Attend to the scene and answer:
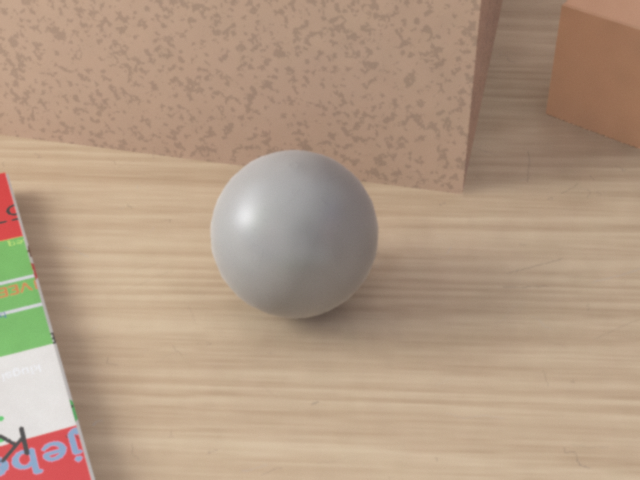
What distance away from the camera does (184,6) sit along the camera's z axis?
414 millimetres

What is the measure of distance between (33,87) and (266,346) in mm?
161

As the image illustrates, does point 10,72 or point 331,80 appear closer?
point 331,80

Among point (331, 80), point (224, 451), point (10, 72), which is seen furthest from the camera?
point (10, 72)

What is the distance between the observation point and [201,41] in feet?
1.386

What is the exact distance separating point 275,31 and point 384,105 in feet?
0.163

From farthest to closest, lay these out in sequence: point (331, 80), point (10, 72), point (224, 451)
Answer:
point (10, 72) → point (331, 80) → point (224, 451)

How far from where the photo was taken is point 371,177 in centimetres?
44.5

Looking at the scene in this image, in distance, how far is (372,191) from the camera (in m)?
0.442

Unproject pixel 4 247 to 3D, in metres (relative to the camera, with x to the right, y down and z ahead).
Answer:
(-0.114, 0.003, 0.399)

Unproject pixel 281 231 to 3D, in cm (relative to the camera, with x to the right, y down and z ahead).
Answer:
(-1.2, -0.3, 34.7)

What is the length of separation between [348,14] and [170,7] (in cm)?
6.8

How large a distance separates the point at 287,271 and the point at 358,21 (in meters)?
0.106

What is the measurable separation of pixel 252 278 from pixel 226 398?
0.129 feet

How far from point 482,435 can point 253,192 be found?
0.105m

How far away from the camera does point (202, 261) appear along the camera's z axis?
1.340 feet

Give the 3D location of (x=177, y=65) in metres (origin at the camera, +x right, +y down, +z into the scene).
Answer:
(-0.055, -0.068, 0.432)

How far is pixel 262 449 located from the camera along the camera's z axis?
1.114 ft

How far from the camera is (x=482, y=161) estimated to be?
1.500 ft

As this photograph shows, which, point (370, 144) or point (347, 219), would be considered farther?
point (370, 144)

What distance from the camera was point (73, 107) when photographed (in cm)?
45.6

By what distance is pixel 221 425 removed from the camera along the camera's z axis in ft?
1.138
